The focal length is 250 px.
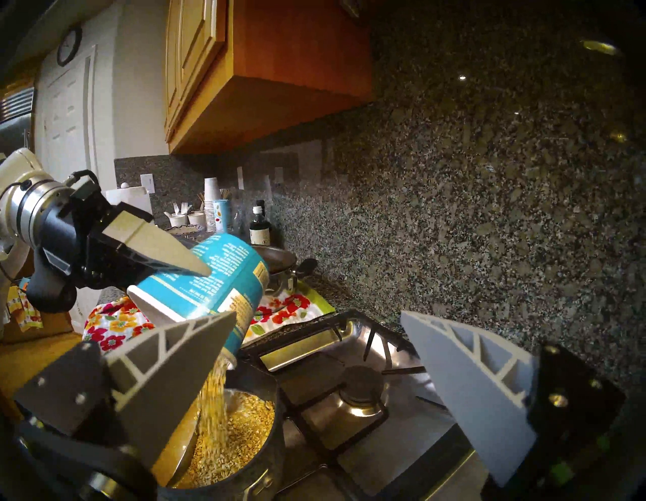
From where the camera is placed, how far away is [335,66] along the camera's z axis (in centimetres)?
40.3

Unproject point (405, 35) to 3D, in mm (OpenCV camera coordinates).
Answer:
(153, -372, 370)

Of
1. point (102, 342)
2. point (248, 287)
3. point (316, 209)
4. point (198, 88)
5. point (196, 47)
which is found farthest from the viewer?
point (316, 209)

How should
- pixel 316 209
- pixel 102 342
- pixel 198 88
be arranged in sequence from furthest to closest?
pixel 316 209 > pixel 198 88 > pixel 102 342

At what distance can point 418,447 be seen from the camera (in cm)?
25.5

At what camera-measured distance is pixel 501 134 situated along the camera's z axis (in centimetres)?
29.6

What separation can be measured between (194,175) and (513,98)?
1603 millimetres

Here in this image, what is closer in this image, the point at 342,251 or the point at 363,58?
the point at 363,58

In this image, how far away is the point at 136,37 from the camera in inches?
43.18

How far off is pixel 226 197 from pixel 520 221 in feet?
4.790

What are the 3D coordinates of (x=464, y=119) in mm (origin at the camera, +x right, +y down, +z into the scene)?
(217, -191, 333)

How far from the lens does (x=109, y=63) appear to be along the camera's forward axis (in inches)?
41.80

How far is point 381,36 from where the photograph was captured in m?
0.408

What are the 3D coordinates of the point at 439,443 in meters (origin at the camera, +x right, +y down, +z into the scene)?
(0.142, 0.229, 0.247)

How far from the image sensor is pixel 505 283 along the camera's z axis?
12.95 inches

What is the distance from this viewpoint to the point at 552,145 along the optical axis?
24.5cm

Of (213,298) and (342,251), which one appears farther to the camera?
(342,251)

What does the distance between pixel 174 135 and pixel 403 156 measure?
1035mm

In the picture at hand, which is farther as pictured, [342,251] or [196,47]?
[342,251]

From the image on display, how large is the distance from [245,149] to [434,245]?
0.963m

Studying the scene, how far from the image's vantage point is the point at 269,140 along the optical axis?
34.40 inches

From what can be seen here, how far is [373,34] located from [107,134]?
5.045ft

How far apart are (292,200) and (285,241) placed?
0.173 m
